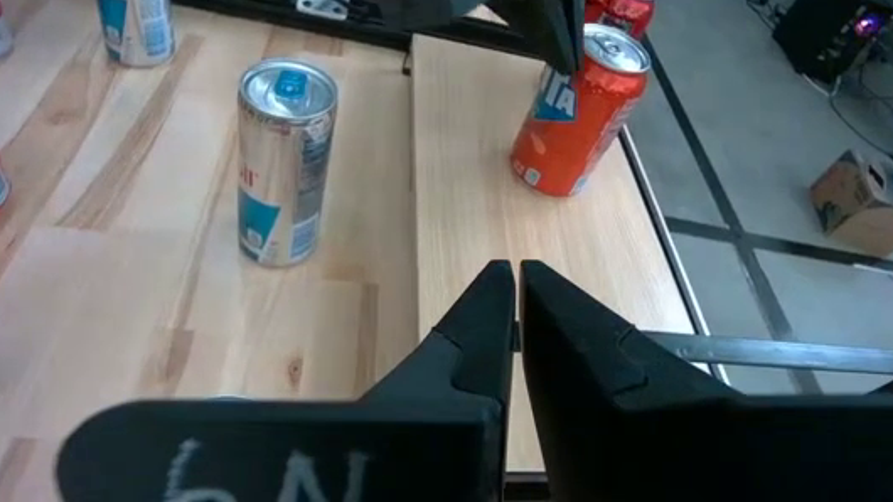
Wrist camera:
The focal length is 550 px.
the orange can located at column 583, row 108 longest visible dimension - 13 centimetres
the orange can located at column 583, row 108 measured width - 7 centimetres
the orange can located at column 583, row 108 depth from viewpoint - 38 centimetres
